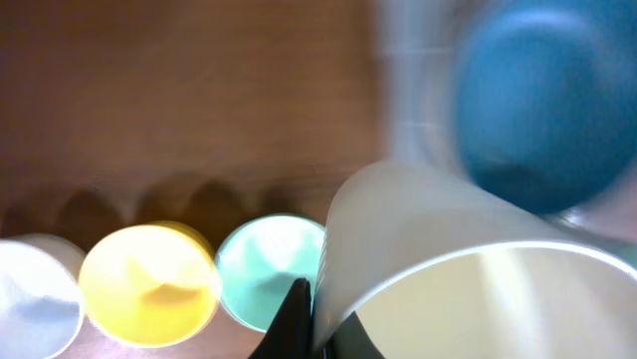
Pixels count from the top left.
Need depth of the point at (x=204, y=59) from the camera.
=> 27.9 centimetres
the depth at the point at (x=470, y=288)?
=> 13.0 centimetres
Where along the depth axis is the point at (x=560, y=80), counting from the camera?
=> 29.4 centimetres
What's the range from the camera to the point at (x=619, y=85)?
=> 28.3 centimetres
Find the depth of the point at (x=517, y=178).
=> 31.0 centimetres
